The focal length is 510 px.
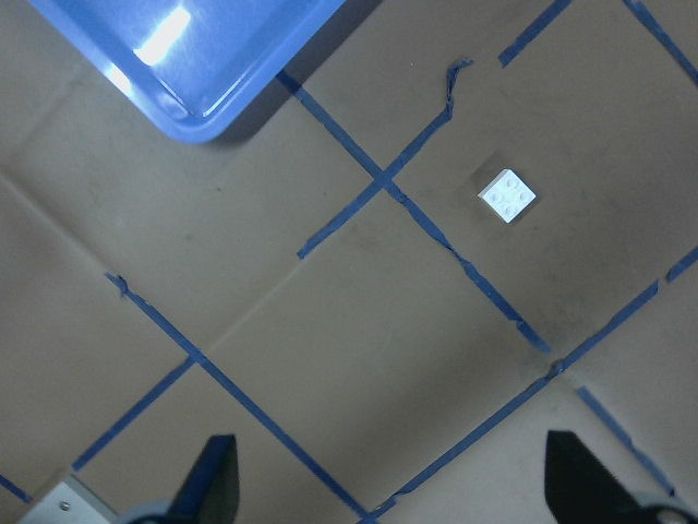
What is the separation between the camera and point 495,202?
0.419m

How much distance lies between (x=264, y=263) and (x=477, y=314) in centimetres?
19.8

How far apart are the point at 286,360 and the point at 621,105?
0.366 m

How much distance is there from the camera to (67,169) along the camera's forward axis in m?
0.450

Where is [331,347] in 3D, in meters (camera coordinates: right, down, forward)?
(-0.019, 0.080, 0.473)

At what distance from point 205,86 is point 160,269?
0.167m

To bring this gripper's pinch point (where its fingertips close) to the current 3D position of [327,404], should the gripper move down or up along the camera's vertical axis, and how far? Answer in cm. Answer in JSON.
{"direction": "down", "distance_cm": 7.8}

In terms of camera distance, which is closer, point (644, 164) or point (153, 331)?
point (644, 164)

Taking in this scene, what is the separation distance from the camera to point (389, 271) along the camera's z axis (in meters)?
0.456

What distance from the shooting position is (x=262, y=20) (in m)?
0.417

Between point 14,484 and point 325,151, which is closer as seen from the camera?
point 325,151

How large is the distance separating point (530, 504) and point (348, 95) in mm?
425

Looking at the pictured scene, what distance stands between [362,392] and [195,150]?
268 mm

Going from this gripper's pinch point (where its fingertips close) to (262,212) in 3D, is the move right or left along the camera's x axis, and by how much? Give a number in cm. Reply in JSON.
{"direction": "left", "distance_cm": 9.1}

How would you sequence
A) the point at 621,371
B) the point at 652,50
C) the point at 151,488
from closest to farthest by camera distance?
1. the point at 652,50
2. the point at 621,371
3. the point at 151,488

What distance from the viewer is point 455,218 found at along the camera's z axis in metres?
0.444

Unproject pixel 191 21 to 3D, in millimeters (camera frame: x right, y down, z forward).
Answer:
(-132, -199, 420)

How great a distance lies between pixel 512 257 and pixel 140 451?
40.5 cm

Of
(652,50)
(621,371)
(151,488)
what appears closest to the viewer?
(652,50)

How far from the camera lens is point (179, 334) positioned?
47.7cm

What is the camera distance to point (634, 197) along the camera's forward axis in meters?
0.435

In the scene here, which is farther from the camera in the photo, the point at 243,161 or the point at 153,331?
the point at 153,331

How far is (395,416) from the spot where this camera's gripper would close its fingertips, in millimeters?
338

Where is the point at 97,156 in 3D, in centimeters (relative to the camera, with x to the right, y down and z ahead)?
(-22.4, -9.3, 44.7)

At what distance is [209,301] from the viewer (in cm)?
46.9

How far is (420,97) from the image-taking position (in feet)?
1.395

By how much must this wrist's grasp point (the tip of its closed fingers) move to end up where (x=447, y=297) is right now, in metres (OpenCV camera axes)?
(0.075, -0.026, 0.299)
